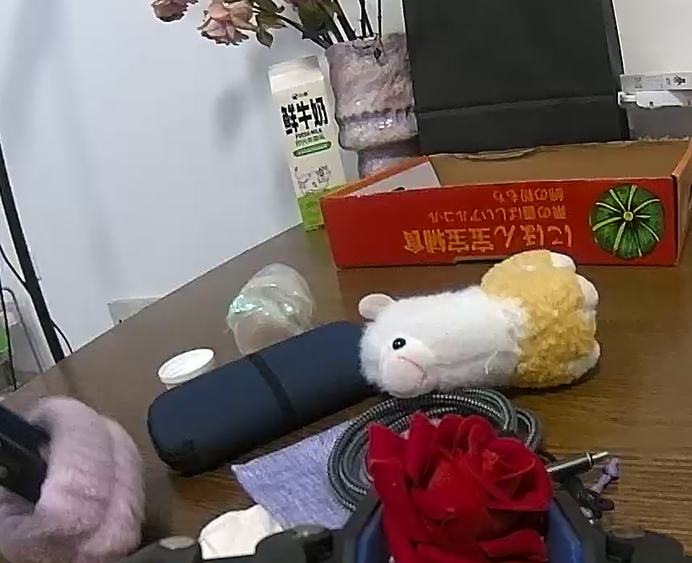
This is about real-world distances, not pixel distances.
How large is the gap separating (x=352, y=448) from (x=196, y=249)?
3.400 feet

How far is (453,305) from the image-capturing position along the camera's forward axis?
29.4cm

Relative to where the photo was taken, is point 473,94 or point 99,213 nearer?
point 473,94

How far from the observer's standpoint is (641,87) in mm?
611

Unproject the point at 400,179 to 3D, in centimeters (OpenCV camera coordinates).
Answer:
(6.2, -11.9, 70.4)

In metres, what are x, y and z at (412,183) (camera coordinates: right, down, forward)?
(0.077, -0.117, 0.718)

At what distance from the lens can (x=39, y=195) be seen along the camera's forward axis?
151.2 centimetres

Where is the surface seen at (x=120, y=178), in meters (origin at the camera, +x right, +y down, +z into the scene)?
(-0.517, -0.240, 1.304)

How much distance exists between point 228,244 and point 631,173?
0.792 m

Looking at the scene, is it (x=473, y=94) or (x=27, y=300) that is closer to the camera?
(x=473, y=94)

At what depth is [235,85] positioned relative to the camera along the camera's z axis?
1050 millimetres

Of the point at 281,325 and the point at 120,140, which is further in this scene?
the point at 120,140

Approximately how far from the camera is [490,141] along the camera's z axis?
0.719m

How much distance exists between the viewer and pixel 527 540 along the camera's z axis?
116 mm

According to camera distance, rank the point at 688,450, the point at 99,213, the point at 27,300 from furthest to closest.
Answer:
the point at 27,300, the point at 99,213, the point at 688,450

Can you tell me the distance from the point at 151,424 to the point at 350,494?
0.140 meters

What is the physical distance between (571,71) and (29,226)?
1.523m

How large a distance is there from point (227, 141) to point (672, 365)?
0.958 meters

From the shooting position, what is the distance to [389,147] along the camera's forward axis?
0.801 meters

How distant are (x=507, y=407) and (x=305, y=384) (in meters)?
0.113

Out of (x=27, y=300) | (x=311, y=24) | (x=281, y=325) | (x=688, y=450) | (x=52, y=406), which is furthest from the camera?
(x=27, y=300)

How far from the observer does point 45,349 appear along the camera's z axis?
69.68 inches

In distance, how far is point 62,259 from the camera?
1.550 m
